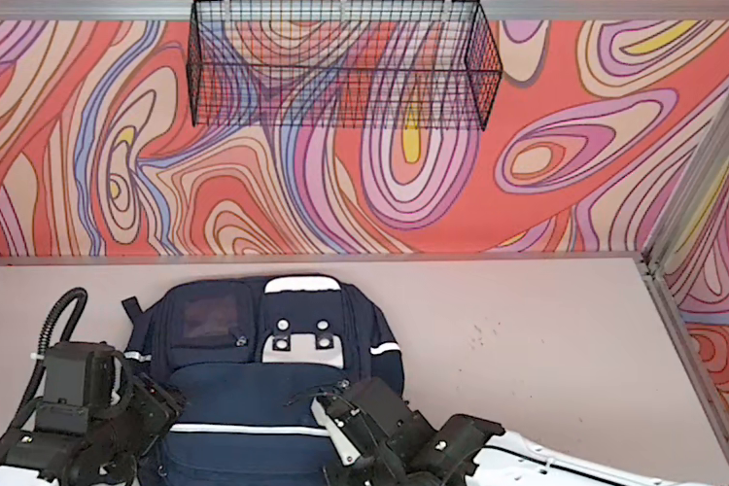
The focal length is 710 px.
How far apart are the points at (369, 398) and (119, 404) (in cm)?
27.4
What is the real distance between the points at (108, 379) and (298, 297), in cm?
43.9
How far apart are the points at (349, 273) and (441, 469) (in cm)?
71.6
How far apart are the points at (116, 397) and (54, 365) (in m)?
0.129
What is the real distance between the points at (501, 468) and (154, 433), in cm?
36.5
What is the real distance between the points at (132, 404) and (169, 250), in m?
0.555
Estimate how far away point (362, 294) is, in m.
1.105
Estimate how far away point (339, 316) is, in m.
1.038
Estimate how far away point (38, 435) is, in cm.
60.6
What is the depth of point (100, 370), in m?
0.669
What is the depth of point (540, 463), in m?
0.563
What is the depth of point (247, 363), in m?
0.979
